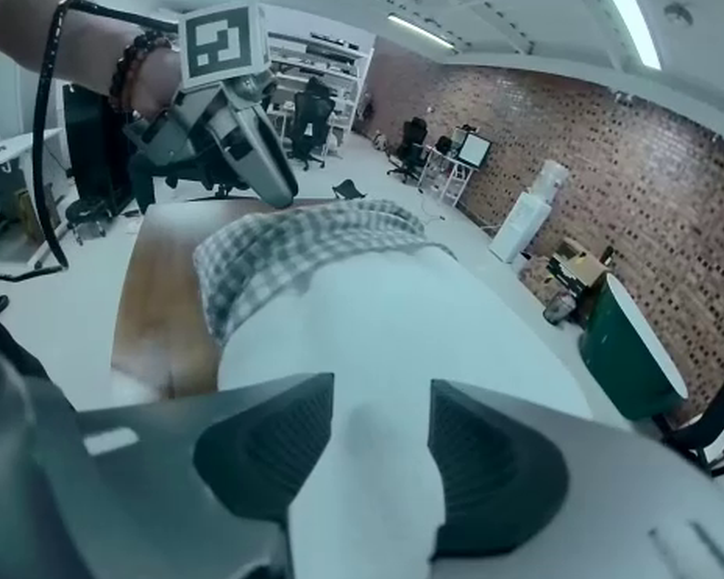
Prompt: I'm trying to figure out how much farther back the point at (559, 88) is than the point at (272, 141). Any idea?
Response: Seen from the camera, the point at (559, 88) lies further off than the point at (272, 141) by about 5.4 ft.

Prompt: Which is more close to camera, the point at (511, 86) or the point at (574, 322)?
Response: Of the point at (511, 86) and the point at (574, 322), nearest the camera position is the point at (574, 322).

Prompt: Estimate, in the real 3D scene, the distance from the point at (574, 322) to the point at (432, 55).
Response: Going straight from the point at (574, 322) to the point at (432, 55) covers 18.5 ft.

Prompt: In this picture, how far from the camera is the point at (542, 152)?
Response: In camera coordinates, the point at (542, 152) has a depth of 7.7 ft.

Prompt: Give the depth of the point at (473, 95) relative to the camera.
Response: The depth at the point at (473, 95) is 10.4 ft.

